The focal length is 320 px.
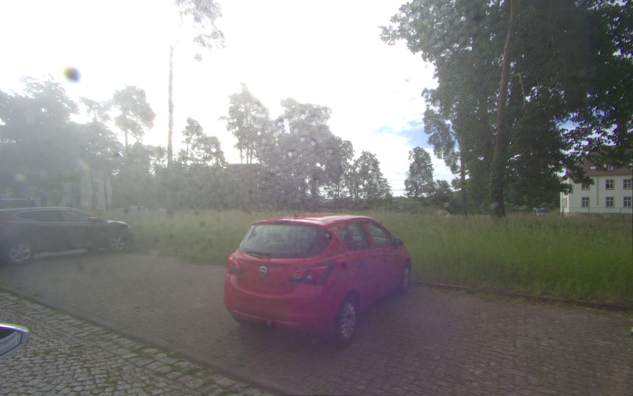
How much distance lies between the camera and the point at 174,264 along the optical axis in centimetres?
911

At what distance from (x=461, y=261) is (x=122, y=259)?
30.6 ft

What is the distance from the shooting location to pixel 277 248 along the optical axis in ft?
13.1

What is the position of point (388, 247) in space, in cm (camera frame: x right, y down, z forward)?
(117, 67, 526)

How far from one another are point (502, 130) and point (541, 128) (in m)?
3.98

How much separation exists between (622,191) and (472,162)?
6727 centimetres

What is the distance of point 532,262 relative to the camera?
252 inches

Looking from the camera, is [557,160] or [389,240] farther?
[557,160]

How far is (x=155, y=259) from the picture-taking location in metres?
9.80

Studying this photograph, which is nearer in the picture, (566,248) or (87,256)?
(566,248)

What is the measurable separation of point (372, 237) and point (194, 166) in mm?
78555

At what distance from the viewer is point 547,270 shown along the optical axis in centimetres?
599

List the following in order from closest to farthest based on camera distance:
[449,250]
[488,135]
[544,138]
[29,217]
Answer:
[449,250] → [29,217] → [544,138] → [488,135]

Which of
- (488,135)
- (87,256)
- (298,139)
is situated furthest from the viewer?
(298,139)

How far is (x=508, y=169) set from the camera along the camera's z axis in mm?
23132

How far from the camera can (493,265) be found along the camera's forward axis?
6.48 metres

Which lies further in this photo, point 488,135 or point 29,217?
point 488,135

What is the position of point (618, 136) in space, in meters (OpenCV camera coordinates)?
(19.63, -4.23, 21.02)

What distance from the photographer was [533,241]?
22.1ft

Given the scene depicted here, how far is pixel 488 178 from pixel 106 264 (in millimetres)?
27056

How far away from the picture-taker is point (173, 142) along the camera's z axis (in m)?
25.9

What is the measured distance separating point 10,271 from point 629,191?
323ft

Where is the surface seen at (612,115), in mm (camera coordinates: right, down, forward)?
(21662, -6269, 23748)
